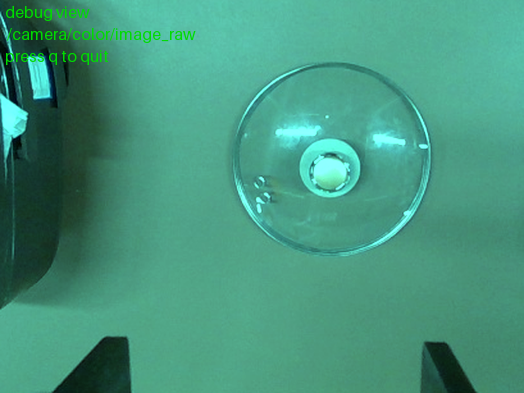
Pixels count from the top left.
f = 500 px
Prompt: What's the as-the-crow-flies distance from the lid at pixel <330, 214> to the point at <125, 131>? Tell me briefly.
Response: Somewhere around 27.4 cm.

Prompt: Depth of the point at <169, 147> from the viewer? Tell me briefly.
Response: It's 62.9 cm away.

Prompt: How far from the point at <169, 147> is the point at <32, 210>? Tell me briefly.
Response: 16.9 cm or so.

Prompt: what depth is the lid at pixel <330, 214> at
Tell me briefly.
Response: Estimated at 62.4 cm.

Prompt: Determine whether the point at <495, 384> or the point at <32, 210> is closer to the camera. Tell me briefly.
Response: I'd say the point at <32, 210>.

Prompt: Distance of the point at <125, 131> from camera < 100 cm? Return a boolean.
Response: true

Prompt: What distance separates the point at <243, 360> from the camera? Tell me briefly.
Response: 69.0 cm or so.

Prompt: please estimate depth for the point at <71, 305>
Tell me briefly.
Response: The camera is 70.1 cm from the point at <71, 305>.

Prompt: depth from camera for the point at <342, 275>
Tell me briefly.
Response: 64.2 cm.

